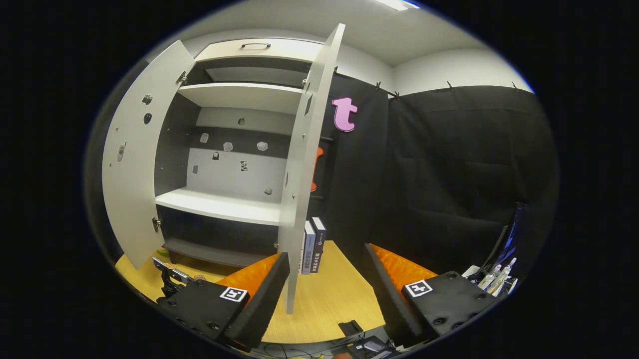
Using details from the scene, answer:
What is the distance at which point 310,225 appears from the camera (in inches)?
27.76

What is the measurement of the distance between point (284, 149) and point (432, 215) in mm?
988

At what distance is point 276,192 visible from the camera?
2.476 ft

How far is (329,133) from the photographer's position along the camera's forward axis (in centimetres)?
100.3

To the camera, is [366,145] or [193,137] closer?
[193,137]

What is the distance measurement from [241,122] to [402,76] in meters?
1.838

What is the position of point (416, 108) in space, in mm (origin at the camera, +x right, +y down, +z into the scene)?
(778, -681, 973)

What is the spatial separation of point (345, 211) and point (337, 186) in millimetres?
218

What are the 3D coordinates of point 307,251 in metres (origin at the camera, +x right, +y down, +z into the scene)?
(-0.050, 0.328, 0.615)

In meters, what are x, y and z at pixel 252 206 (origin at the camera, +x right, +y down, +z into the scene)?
(-0.261, 0.103, 0.571)

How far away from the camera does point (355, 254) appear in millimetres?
1179

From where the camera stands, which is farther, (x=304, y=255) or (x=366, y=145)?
(x=366, y=145)

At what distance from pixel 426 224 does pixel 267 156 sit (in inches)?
41.47

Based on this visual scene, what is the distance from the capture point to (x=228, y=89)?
0.401 metres

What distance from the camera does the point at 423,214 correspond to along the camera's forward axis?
87.0 centimetres

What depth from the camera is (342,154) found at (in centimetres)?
104.8

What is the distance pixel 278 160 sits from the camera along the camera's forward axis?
73.8 centimetres

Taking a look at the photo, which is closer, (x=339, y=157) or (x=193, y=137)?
(x=193, y=137)

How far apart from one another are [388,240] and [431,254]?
0.378 metres

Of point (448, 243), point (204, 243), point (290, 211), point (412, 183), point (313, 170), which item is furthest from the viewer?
point (412, 183)

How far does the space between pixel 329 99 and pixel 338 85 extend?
0.190 meters

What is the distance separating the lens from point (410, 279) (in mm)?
72

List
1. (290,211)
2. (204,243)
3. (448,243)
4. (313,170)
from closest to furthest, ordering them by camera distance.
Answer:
1. (313,170)
2. (290,211)
3. (204,243)
4. (448,243)
